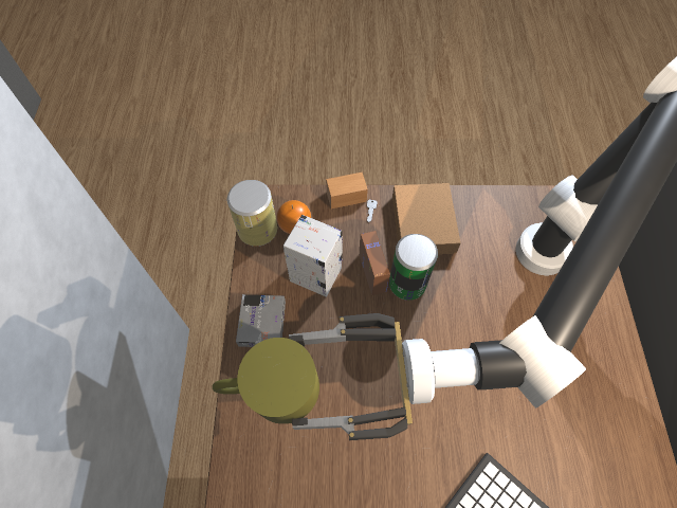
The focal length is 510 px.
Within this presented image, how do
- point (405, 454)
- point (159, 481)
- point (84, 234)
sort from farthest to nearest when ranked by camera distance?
point (159, 481) → point (84, 234) → point (405, 454)

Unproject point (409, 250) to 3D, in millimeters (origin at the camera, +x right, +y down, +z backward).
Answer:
(111, -6, -787)

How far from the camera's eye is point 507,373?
553 millimetres

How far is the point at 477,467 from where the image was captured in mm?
740

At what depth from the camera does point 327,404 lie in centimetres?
79.5

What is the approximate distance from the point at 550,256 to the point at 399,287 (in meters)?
0.272

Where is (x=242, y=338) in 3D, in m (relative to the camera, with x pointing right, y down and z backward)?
(-0.155, 0.136, -0.819)

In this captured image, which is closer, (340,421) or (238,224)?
(340,421)

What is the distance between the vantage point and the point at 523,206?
97.2 cm

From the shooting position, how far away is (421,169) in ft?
6.849

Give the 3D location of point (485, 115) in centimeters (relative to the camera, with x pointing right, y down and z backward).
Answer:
(64.4, -60.7, -222.8)

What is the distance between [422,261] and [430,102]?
1666mm

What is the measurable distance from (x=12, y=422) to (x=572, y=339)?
2.730 feet

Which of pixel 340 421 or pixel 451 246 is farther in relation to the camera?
pixel 451 246

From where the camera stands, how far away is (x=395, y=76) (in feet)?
7.685

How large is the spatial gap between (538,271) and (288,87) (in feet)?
5.660

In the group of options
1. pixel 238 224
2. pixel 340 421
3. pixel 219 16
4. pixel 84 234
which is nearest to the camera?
pixel 340 421

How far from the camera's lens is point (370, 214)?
3.151ft

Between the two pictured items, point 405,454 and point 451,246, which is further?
point 451,246

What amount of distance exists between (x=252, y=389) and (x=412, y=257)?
34.9 centimetres

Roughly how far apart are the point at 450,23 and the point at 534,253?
2.005 metres

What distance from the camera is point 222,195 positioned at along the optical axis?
2027mm

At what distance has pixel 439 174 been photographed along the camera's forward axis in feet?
6.815
